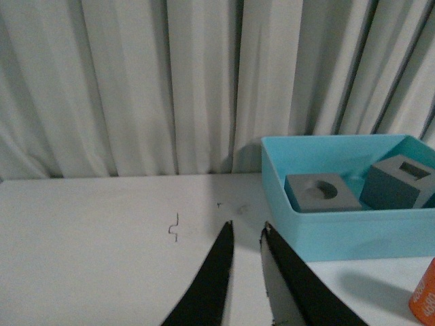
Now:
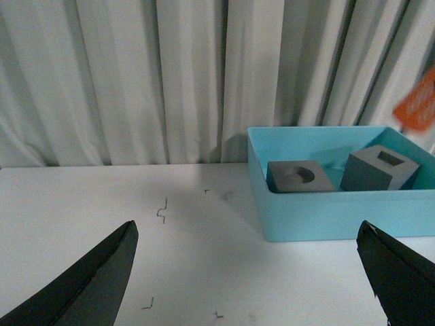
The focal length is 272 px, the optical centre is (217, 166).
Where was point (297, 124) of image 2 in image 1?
[313, 132]
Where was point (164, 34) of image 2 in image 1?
[175, 39]
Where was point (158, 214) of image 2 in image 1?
[170, 232]
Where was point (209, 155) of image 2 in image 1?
[220, 165]
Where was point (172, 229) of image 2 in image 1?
[185, 247]
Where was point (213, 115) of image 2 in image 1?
[225, 123]
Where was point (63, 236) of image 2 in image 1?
[68, 255]
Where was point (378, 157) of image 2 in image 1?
[401, 168]
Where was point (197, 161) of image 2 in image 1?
[208, 172]
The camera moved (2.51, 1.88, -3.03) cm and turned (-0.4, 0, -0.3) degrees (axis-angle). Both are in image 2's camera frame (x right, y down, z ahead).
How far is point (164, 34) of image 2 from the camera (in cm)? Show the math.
Match in image 1: (175, 39)
Lens distortion: small
Without the rotation = (175, 39) rotated by (0.4, 0, 0.3) degrees = (176, 36)
Parallax in x = 176 - 164 = 12 px
Pixels from centre = 176 - 217 = -41 px
Depth = (focal length * move right - pixels from centre * move ahead) / parallax = (272 * 2.51 - (-41) * (-3.03)) / 12 = (682.72 - 124.23) / 12 = 558.49 / 12 = 46.5 cm
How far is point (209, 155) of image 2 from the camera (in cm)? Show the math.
Match in image 1: (220, 165)
Lens distortion: small
Without the rotation = (220, 165) rotated by (0.4, 0, 0.3) degrees = (220, 163)
Parallax in x = 220 - 209 = 11 px
Pixels from centre = 220 - 217 = 3 px
Depth = (focal length * move right - pixels from centre * move ahead) / parallax = (272 * 2.51 - 3 * (-3.03)) / 11 = (682.72 - (-9.09)) / 11 = 691.81 / 11 = 62.9 cm
